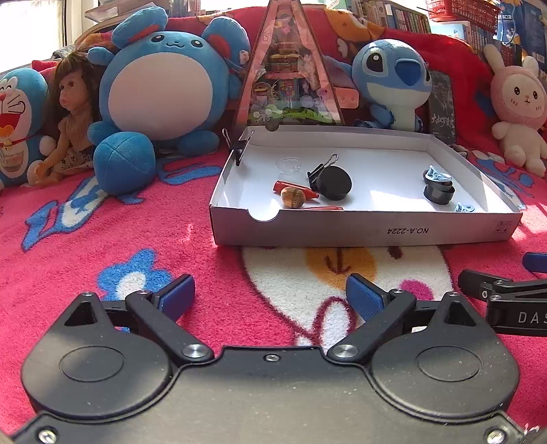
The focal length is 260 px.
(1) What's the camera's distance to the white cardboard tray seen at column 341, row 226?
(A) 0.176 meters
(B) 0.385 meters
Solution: (A)
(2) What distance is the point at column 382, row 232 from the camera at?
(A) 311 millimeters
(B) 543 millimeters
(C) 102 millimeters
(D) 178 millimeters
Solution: (D)
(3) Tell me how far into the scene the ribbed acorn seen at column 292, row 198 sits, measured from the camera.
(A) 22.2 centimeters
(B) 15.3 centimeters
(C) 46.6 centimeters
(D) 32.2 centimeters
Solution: (A)
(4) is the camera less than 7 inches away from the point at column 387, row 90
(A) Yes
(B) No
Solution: (B)
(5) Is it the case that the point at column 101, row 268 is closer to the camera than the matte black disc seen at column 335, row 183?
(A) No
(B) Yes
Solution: (B)
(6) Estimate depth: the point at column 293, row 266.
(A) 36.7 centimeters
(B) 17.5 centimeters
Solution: (B)
